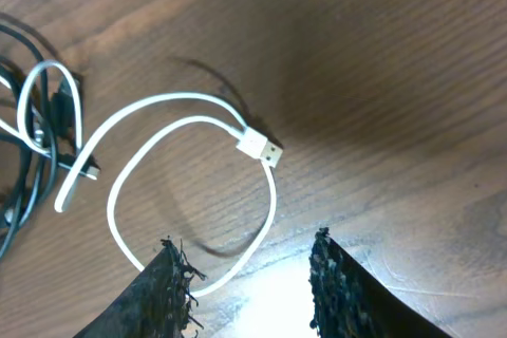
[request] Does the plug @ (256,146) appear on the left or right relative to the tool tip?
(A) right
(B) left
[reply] A
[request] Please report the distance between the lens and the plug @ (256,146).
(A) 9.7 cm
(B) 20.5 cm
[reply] B
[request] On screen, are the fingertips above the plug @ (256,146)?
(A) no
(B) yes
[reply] A
